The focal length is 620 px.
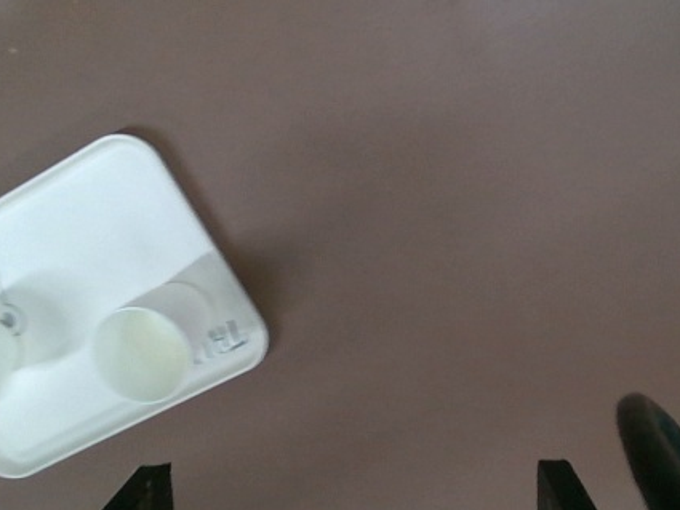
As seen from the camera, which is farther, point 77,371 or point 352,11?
point 77,371

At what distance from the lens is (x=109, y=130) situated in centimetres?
49.8

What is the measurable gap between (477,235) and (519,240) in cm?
3.3

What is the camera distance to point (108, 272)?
532 millimetres

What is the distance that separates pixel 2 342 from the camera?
1.792 feet

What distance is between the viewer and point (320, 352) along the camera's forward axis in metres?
0.531

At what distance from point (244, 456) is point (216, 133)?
0.289 metres

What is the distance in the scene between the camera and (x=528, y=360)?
508 mm

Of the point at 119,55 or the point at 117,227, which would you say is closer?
the point at 119,55

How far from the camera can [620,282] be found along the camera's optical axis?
47.8 cm

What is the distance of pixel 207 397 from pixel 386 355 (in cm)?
16.4

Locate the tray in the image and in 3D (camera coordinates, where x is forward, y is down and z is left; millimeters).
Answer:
(88,213), at (518, -34, 202)

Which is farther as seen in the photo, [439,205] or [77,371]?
[77,371]

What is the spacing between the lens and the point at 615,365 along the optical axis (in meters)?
0.499

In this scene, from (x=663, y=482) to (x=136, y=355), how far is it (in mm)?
395

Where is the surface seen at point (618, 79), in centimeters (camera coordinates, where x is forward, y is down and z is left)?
(43.4, -12.9, -20.4)

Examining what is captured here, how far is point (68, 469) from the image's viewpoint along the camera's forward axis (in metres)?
0.601

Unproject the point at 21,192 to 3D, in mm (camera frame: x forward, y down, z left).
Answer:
(517, -50, 254)
